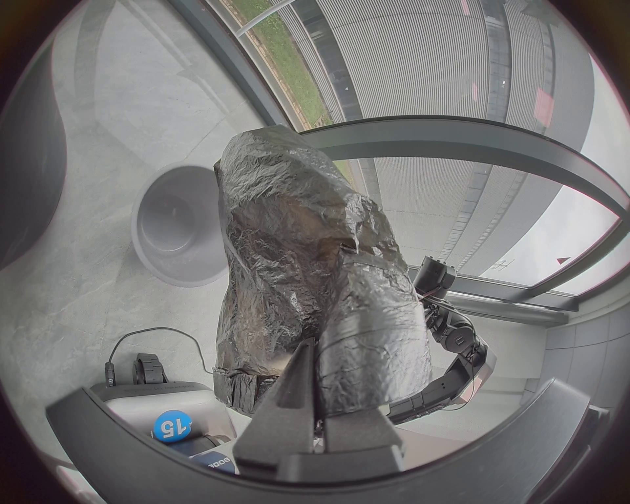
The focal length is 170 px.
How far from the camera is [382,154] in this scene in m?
0.505

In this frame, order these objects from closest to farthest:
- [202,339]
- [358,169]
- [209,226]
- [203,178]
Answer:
1. [203,178]
2. [209,226]
3. [202,339]
4. [358,169]

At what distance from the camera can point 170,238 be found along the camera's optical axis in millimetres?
380

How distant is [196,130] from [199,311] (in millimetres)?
584

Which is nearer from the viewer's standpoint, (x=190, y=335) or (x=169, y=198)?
(x=169, y=198)

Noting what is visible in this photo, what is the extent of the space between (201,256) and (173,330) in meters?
0.306

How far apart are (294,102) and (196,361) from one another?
43.04 inches

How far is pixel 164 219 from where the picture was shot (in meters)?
0.364

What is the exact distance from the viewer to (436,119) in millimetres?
400

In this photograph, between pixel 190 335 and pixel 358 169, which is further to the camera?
pixel 358 169

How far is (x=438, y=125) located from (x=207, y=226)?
30.03 inches

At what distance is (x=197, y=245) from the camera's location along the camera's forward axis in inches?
15.66

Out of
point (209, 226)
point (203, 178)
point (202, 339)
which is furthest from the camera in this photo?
point (202, 339)

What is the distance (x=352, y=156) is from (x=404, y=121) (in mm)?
228

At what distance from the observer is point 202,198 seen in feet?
1.199

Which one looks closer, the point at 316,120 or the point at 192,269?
the point at 192,269

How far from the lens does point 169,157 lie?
0.339m

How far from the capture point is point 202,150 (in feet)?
1.357

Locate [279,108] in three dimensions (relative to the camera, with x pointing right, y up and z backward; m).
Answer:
(-0.148, 0.596, -0.563)

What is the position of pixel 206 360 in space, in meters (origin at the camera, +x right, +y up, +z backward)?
(-0.421, -0.415, -0.521)

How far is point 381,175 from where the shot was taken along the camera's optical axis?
72.1cm

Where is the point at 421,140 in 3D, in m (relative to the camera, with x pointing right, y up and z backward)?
(0.319, 0.337, -0.399)

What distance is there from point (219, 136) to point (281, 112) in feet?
0.974
